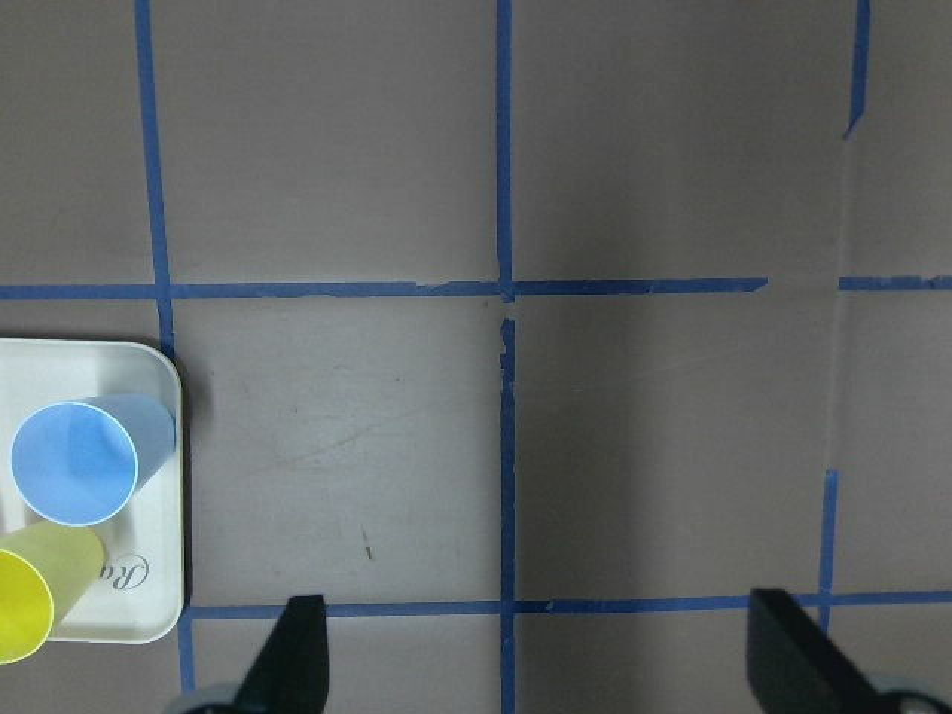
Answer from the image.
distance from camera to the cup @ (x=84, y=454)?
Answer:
46.7 centimetres.
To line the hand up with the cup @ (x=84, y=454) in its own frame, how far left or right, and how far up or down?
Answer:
28.3 centimetres left, 4.1 centimetres down.
